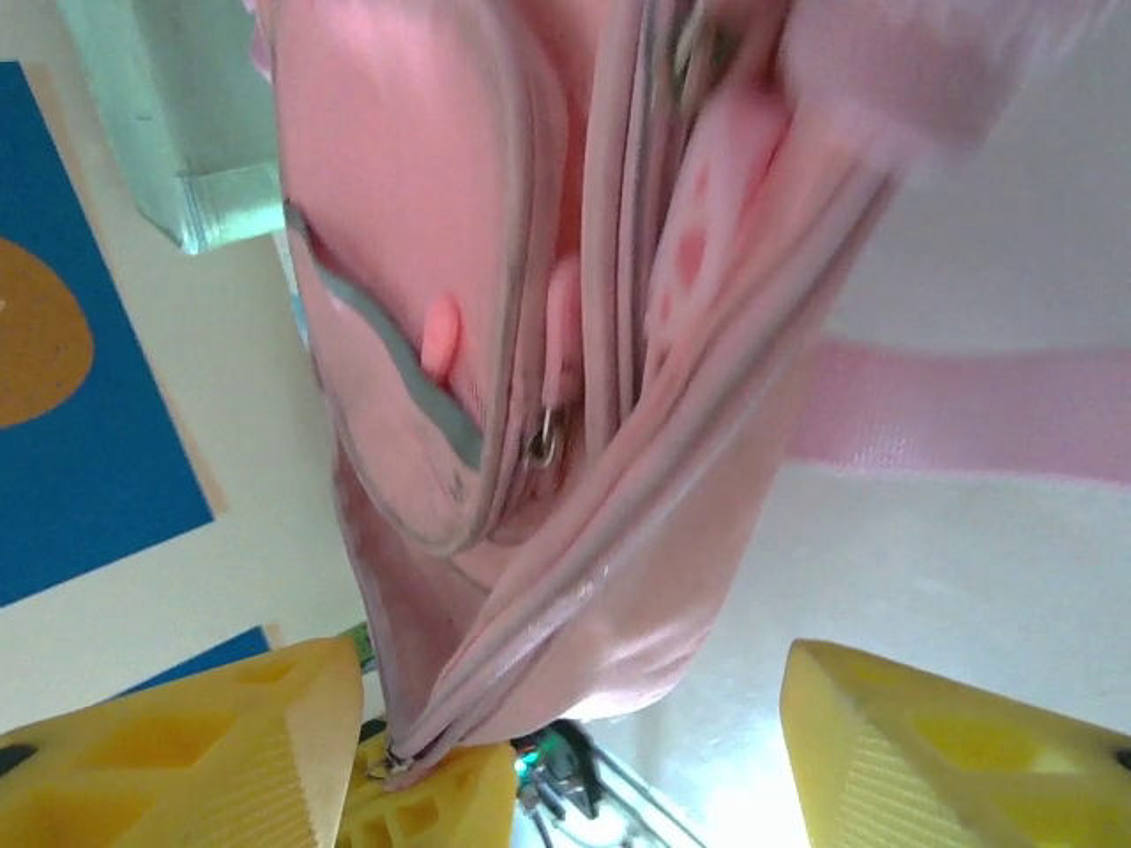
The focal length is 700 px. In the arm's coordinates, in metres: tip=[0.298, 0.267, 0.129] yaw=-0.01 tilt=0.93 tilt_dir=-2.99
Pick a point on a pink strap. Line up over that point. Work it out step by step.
Pink strap: pixel (1047, 414)
Going straight down, the gripper lands at: (985, 404)
Error right in the image ≈ 0.011 m
Error up in the image ≈ 0.003 m
Image right, in the arm's axes = (cos(yaw), sin(yaw)) = (cos(-0.01), sin(-0.01)) = (1.000, -0.010)
Image up, in the arm's axes = (-sin(yaw), cos(yaw)) = (0.010, 1.000)
Move = error right · image right + error up · image up = 0.011 · (1.000, -0.010) + 0.003 · (0.010, 1.000) = (0.011, 0.003) m
Goal = tip + move = (0.298, 0.267) + (0.011, 0.003) = (0.309, 0.270) m
Length of the move = √(0.011² + 0.003²) = 0.011 m
Lined up before the move (within 0.02 m)? 0.011 < 0.02, so yes
